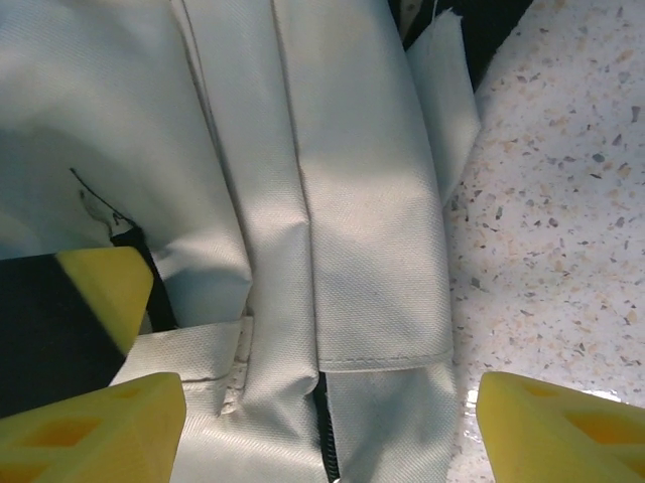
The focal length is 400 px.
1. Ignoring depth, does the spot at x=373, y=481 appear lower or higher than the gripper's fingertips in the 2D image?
lower
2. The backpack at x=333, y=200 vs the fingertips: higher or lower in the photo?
higher
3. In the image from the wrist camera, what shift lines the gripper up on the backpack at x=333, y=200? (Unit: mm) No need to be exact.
right 1; up 25
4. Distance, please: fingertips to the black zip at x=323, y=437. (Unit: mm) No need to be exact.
57
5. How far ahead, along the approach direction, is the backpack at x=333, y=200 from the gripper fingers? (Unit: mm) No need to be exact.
62
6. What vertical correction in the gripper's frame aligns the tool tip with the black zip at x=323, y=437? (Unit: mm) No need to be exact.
down 51
